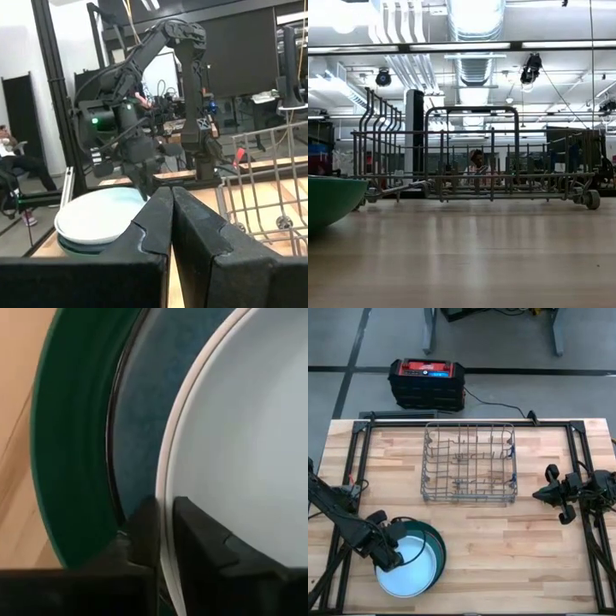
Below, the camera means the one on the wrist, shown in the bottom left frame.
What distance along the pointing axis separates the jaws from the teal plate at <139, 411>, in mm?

38 millimeters

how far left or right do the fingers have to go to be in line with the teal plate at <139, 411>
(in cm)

left: 1.0 centimeters

